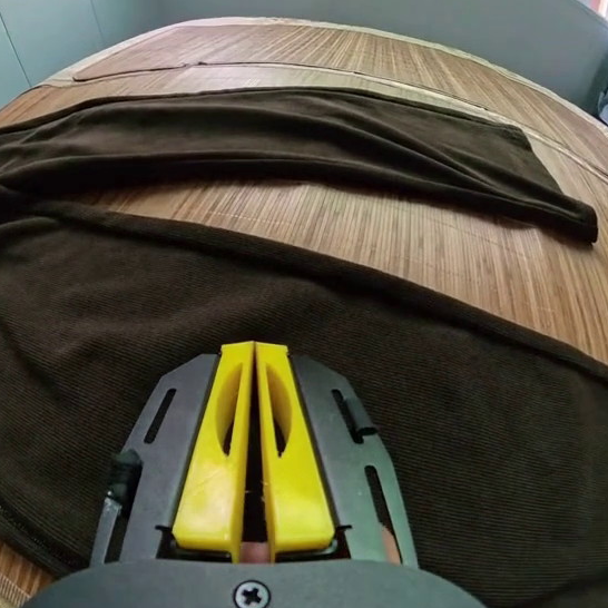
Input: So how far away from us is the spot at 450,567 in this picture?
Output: That's 12.7 cm.
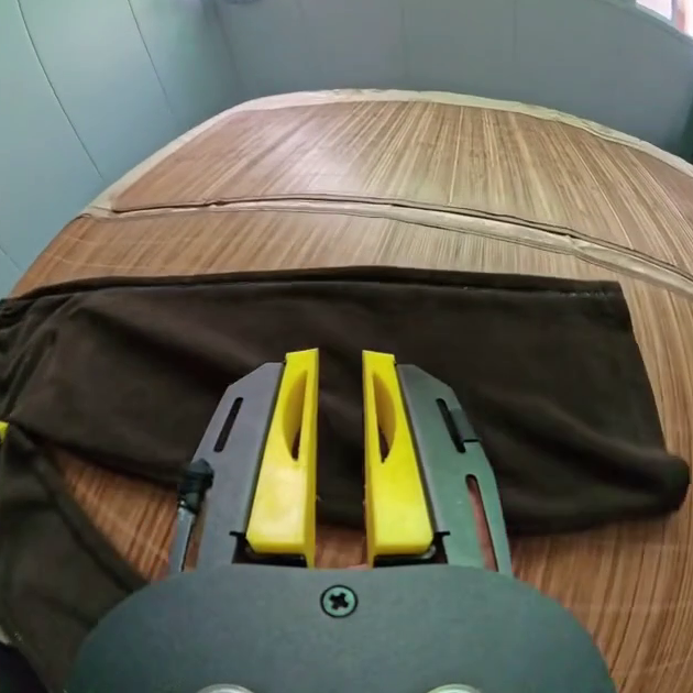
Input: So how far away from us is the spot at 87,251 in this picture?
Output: That's 50.0 cm.
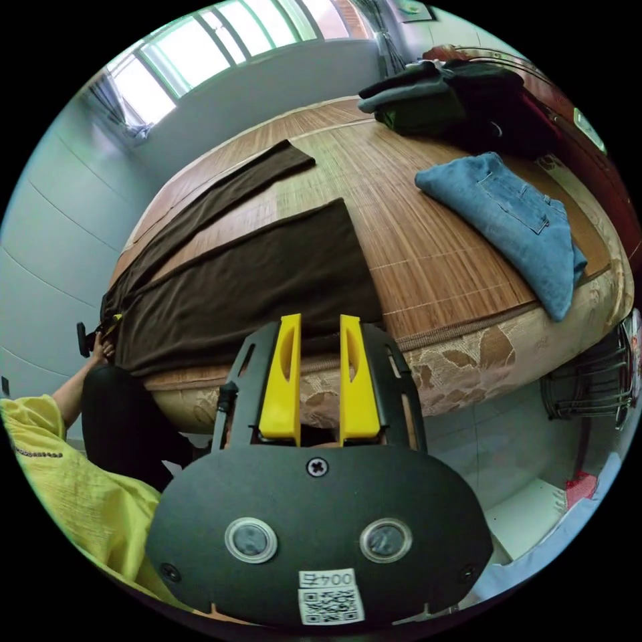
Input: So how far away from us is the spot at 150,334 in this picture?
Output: That's 36.9 cm.
